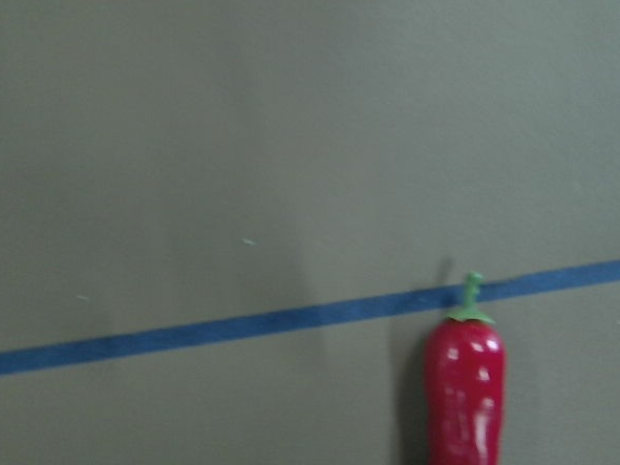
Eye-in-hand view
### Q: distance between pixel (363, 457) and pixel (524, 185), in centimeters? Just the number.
15

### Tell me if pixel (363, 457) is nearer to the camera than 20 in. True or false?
True

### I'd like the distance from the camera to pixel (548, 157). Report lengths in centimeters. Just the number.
23

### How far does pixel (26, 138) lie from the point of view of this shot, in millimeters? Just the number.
209

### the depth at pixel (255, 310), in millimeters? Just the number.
217

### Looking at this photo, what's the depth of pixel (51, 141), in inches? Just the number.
8

